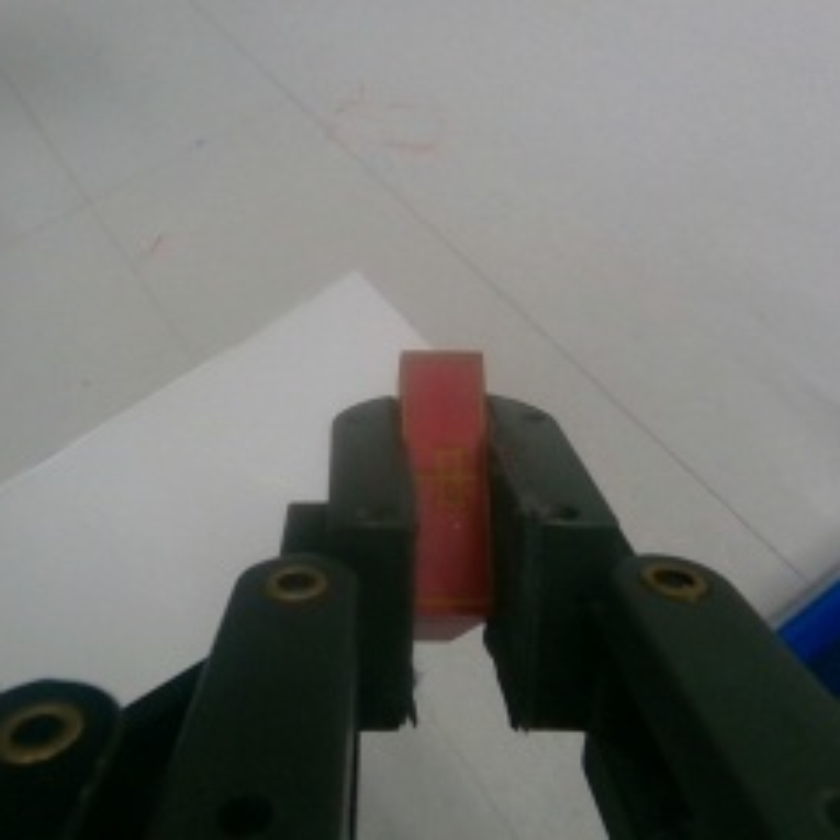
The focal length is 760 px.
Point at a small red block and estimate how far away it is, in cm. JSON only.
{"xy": [442, 502], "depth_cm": 9.2}
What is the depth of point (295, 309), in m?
0.247
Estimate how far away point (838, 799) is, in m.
0.047
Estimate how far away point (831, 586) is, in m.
0.164
